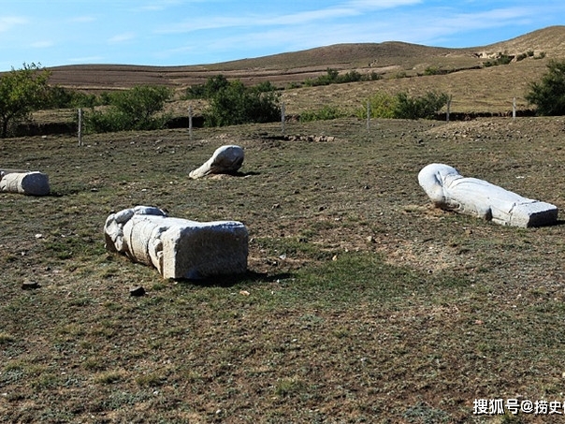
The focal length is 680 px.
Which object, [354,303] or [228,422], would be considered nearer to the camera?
[228,422]

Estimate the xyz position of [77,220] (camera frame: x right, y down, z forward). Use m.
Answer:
(-3.67, 0.15, 12.15)

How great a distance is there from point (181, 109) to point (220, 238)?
113 ft

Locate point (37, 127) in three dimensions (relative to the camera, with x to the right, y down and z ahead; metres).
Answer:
(-11.72, -4.03, 32.56)

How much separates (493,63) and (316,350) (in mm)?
71480

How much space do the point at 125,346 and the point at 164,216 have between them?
11.1 ft

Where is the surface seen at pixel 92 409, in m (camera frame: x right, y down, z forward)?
(-1.46, 1.51, 5.21)

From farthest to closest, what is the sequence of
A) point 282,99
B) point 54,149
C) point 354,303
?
1. point 282,99
2. point 54,149
3. point 354,303

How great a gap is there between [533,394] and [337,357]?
164 centimetres

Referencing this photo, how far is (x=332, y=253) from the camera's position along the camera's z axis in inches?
386

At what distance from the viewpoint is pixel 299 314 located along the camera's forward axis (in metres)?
7.18

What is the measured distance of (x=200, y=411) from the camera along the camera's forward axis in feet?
16.9

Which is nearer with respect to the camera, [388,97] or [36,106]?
[36,106]

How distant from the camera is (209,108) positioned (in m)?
39.5

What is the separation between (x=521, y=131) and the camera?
2244 centimetres

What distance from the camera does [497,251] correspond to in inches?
375

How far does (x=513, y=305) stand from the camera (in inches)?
289

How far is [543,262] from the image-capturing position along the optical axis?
891cm

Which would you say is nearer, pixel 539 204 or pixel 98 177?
pixel 539 204

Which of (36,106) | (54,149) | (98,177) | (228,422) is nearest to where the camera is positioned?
(228,422)

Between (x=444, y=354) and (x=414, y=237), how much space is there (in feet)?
14.9

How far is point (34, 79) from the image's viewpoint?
29511 mm

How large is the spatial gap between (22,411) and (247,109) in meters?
28.8
